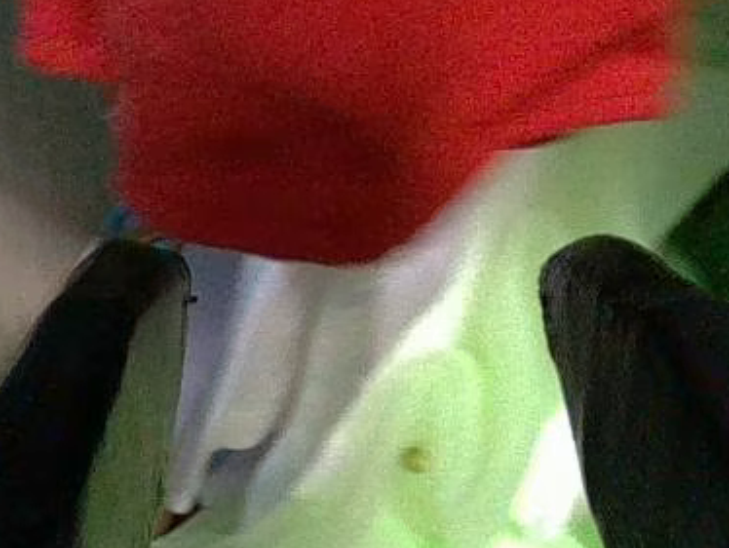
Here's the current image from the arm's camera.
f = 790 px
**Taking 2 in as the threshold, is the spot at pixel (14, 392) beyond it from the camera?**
Yes.

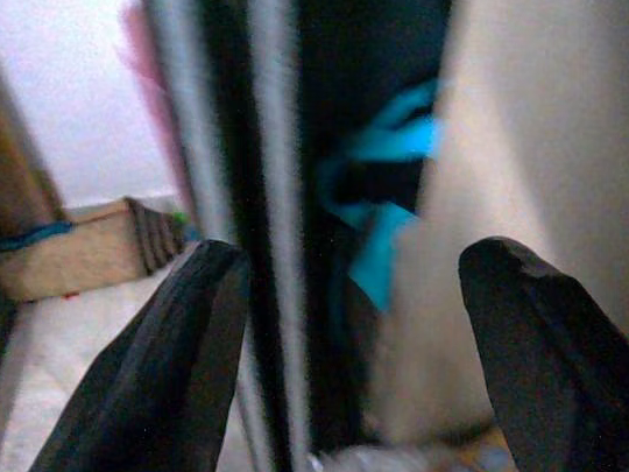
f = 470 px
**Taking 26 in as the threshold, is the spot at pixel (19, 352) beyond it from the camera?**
Yes.

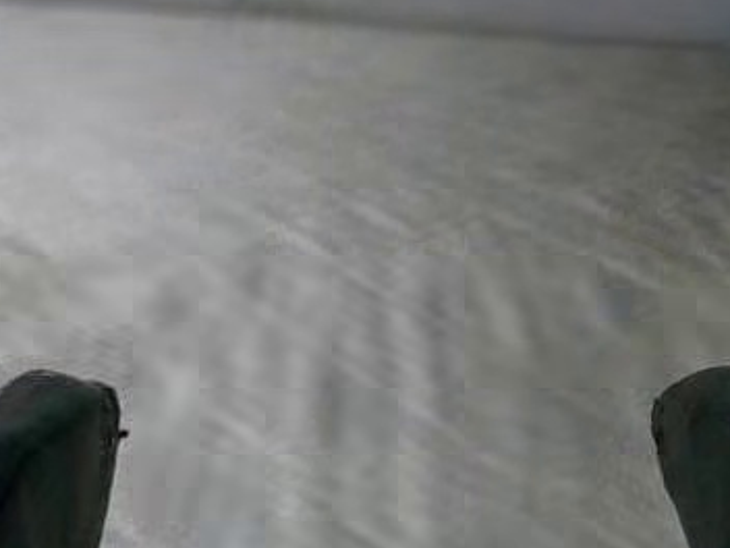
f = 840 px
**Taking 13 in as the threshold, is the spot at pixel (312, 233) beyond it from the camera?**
Yes.

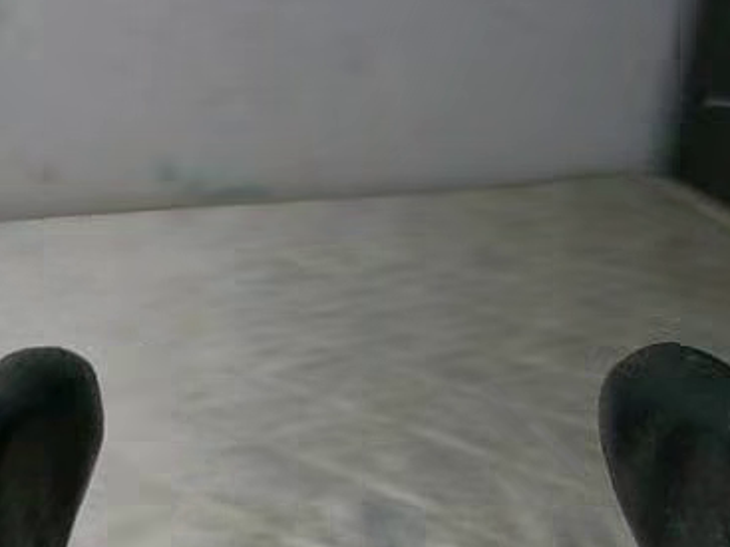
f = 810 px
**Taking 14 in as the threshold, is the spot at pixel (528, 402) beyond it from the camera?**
Yes.

